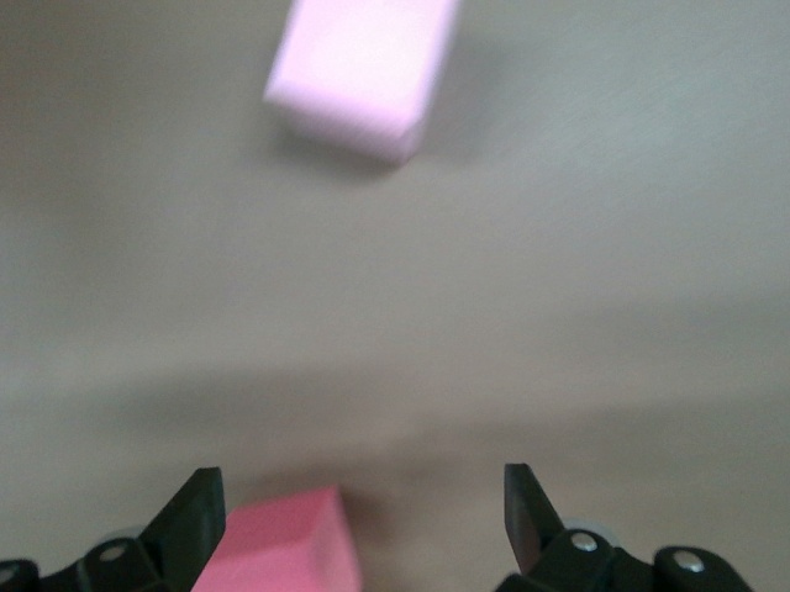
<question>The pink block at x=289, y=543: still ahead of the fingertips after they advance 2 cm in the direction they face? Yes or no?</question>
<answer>Yes.</answer>
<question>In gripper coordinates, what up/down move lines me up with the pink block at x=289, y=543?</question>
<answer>It's 5.6 cm down.</answer>
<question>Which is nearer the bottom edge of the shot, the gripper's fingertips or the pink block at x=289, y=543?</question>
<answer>The pink block at x=289, y=543 is closer to the bottom edge than the gripper's fingertips.</answer>
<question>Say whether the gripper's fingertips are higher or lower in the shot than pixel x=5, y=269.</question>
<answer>The gripper's fingertips are lower in the shot.</answer>
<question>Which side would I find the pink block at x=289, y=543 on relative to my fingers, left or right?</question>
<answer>Pretty sure it's left.</answer>
